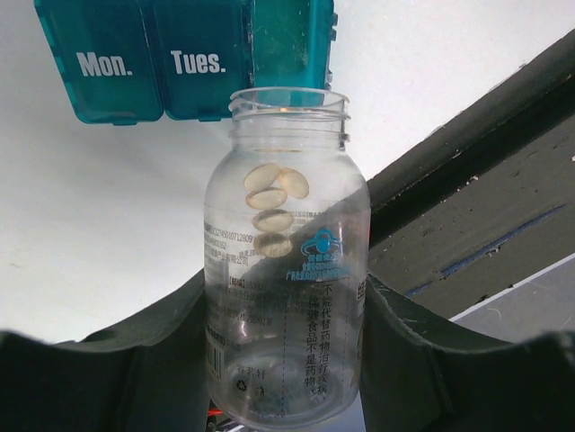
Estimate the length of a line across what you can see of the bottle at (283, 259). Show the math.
Actual size ≈ 4.7 cm
Opposite edges: (205, 259), (366, 259)
Apparent size = 366 − 205 = 161 px
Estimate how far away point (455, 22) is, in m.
0.138
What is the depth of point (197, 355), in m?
0.096
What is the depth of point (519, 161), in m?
0.189
